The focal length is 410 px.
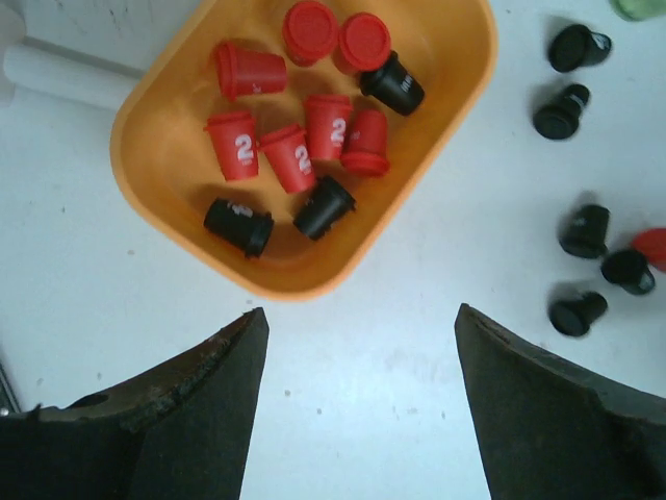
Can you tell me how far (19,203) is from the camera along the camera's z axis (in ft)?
0.887

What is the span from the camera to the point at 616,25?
35.9 centimetres

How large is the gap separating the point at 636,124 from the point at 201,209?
397 millimetres

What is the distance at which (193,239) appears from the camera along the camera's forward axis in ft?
0.815

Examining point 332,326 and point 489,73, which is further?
point 332,326

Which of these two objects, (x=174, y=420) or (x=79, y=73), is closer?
(x=174, y=420)

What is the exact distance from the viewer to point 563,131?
33.4cm

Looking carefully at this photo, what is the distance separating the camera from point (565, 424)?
77 millimetres

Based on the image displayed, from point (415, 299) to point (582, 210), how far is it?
6.75 inches

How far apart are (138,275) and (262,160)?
12.2 cm

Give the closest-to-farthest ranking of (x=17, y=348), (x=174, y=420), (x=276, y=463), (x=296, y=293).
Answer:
1. (x=174, y=420)
2. (x=296, y=293)
3. (x=17, y=348)
4. (x=276, y=463)

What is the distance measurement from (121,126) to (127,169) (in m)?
0.024

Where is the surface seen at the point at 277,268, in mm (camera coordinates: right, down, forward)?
(-42, 12, 303)

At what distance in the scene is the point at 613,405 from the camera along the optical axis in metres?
0.066

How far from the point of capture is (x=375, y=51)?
27.0 centimetres

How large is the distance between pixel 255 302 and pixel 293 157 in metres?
0.115

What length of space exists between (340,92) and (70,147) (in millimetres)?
194

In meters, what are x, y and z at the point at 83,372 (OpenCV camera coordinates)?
(-0.180, 0.087, 0.291)

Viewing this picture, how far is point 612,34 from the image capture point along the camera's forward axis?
0.359 meters

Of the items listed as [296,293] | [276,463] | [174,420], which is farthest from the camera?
[276,463]

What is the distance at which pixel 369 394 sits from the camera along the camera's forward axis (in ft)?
1.134

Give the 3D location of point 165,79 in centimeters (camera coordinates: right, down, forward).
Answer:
(-9.7, -9.9, 23.3)
